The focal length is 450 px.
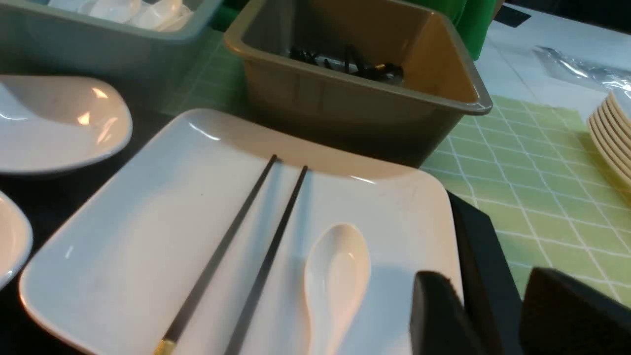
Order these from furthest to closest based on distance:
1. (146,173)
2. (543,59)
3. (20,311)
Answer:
(543,59) → (146,173) → (20,311)

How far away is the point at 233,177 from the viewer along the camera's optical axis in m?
0.363

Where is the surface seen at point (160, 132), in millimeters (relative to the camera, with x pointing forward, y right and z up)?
(350, -128, 41)

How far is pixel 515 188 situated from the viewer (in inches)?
17.82

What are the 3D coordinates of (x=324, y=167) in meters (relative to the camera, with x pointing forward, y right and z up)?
(0.391, -0.001, 0.016)

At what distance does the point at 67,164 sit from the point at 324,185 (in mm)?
189

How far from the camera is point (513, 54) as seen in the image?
0.838 meters

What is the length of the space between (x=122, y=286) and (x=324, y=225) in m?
0.145

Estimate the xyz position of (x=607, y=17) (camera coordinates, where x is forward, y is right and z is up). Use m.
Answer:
(1.289, 0.812, 0.486)

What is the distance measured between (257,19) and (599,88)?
25.22 inches

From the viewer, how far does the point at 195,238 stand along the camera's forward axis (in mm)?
303

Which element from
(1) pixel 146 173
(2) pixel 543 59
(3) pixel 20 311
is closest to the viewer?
(3) pixel 20 311

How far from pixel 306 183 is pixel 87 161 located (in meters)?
0.162

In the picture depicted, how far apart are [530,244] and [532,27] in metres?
0.846

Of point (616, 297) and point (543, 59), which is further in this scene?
point (543, 59)

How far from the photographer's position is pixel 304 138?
41.7cm

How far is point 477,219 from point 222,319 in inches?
8.20

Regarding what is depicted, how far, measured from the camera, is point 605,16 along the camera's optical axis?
1.287 meters

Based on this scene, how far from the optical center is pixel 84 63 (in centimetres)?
37.1

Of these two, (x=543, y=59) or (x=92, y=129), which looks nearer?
(x=92, y=129)

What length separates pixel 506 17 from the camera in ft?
3.537

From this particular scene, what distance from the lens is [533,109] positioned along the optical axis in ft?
2.086
